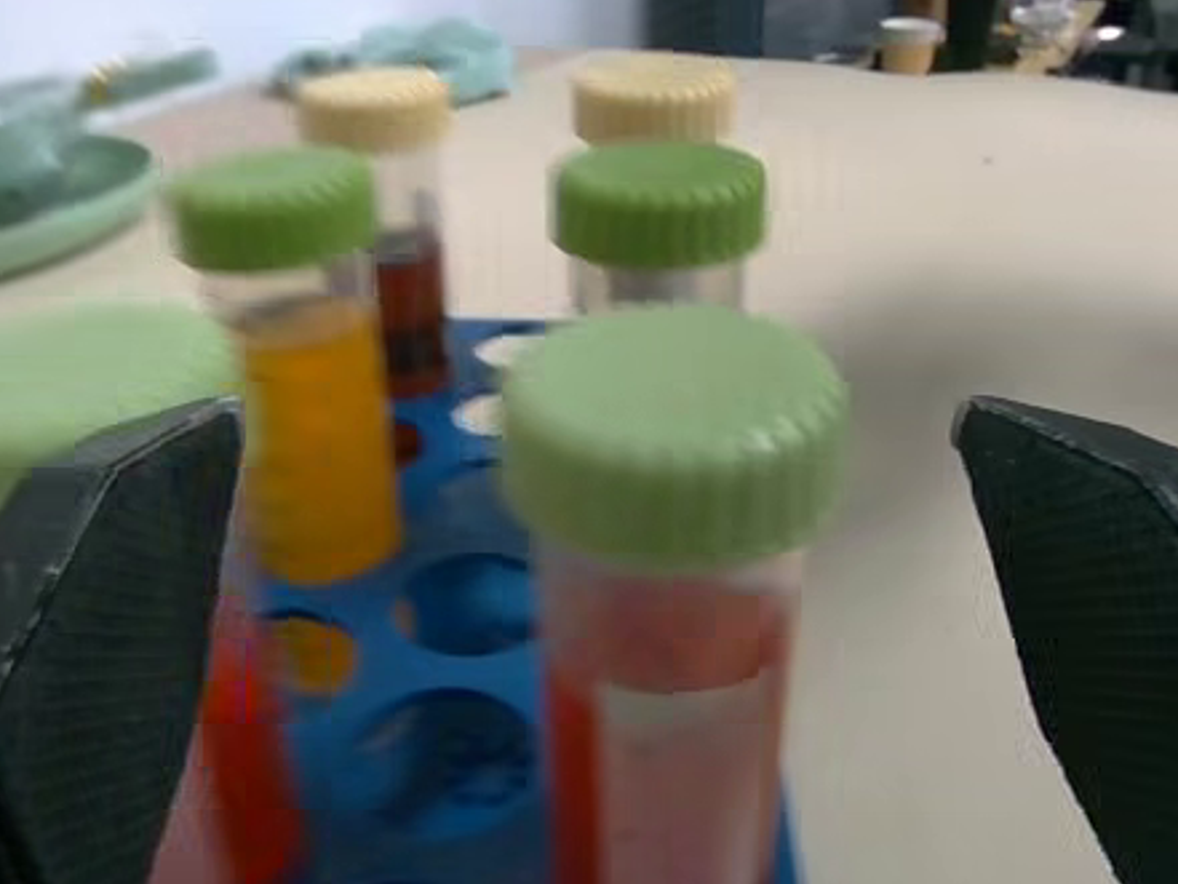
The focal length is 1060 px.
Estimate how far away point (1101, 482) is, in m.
0.08
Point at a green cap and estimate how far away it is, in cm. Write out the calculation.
Pixel: (671, 433)
Opposite edges: (503, 439), (845, 439)
Size in the image = 845 - 503 = 342 px
Physical size ≈ 3.4 cm
Distance from the camera = focal length · physical size / size in the image = 1060 · 3.4 / 342 = 10.5 cm
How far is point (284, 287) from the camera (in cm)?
17.8
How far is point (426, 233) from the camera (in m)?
0.25
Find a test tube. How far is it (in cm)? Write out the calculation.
Pixel: (658, 220)
Opposite edges: (554, 227), (765, 227)
Size in the image = 765 - 554 = 211 px
Physical size ≈ 3.3 cm
Distance from the camera = focal length · physical size / size in the image = 1060 · 3.3 / 211 = 16.6 cm
